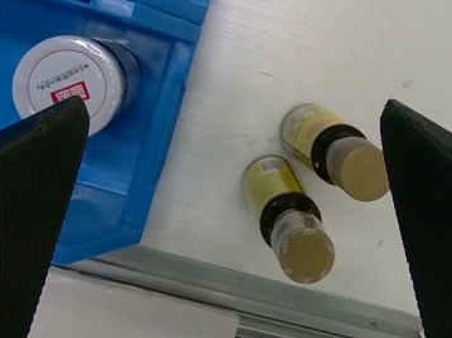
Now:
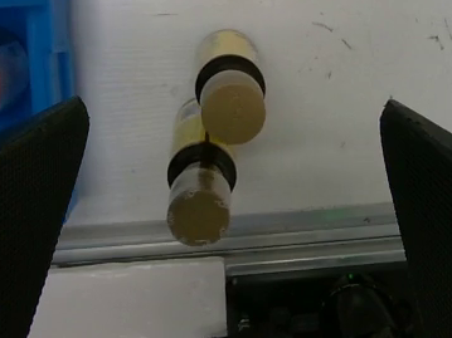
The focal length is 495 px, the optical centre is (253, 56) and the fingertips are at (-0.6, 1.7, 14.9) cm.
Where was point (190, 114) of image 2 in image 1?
[274, 168]
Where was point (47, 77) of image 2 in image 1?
[171, 102]
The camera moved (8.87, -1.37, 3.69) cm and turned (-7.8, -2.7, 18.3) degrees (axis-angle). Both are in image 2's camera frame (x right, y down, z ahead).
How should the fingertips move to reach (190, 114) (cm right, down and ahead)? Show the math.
Same point in image 1: (274, 168)
Lens distortion: small
Corrected for the turn = (274, 168) rotated by (7.8, 2.7, -18.3) degrees = (319, 85)
Disparity in x = 319 - 190 = 129 px
Pixels from centre = 319 - 253 = 66 px
Depth = (focal length · move right - pixels from centre · move ahead) / disparity = (495 · 8.87 - 66 · 3.69) / 129 = (4390.65 - 243.54) / 129 = 4147.11 / 129 = 32.1 cm
Right of the camera = (x - centre x) · depth / focal length = (190 - 253) · 32.1 / 495 = -4.1 cm
Down from the camera = (y - centre y) · depth / focal length = (114 - 56) · 32.1 / 495 = 3.8 cm
Offset = (right, down, depth) - fingertips = (-4.1, 3.8, 32.1) - (-0.6, 1.7, 14.9) = (-3.5, 2.1, 17.2) cm
Is that point where the fingertips would close? no
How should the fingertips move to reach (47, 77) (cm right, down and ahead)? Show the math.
Same point in image 1: (171, 102)
Lens distortion: small
Corrected for the turn = (171, 102) rotated by (7.8, 2.7, -18.3) degrees = (203, 55)
Disparity in x = 203 - 47 = 156 px
Pixels from centre = 203 - 253 = -50 px
Depth = (focal length · move right - pixels from centre · move ahead) / disparity = (495 · 8.87 - (-50) · 3.69) / 156 = (4390.65 - (-184.5)) / 156 = 4575.15 / 156 = 29.3 cm
Right of the camera = (x - centre x) · depth / focal length = (47 - 253) · 29.3 / 495 = -12.2 cm
Down from the camera = (y - centre y) · depth / focal length = (77 - 56) · 29.3 / 495 = 1.2 cm
Offset = (right, down, depth) - fingertips = (-12.2, 1.2, 29.3) - (-0.6, 1.7, 14.9) = (-11.6, -0.5, 14.4) cm
Is that point where the fingertips would close? no
